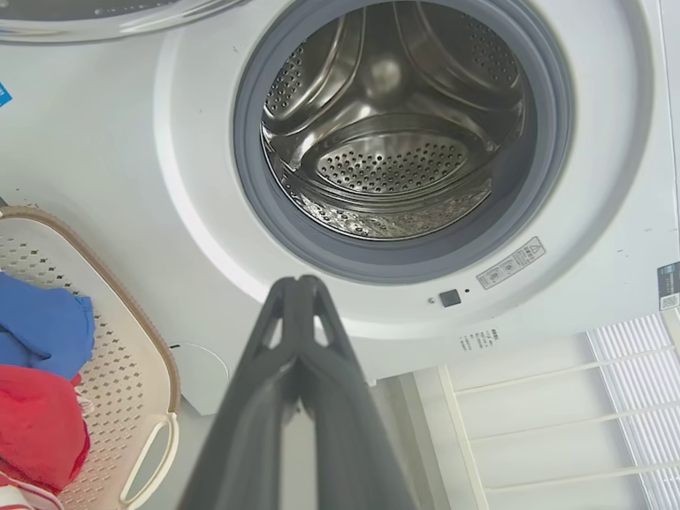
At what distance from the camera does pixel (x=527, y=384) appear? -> 1.929 m
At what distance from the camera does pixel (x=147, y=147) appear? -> 0.457 m
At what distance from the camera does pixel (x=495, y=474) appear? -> 1.941 m
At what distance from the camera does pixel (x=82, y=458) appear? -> 0.466 m
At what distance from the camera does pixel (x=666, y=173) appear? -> 0.438 m
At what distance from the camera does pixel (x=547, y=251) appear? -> 0.512 m
